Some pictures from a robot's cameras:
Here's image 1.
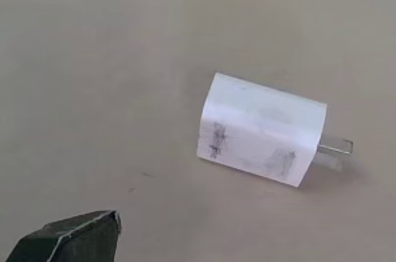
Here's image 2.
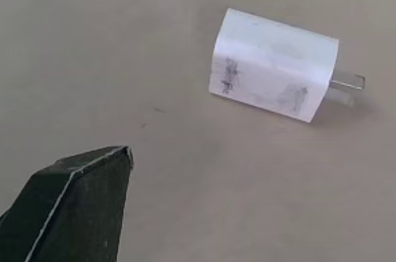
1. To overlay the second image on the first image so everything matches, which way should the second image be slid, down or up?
Down
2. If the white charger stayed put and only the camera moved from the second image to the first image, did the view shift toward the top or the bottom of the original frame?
The top
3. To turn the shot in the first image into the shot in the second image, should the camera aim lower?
Yes
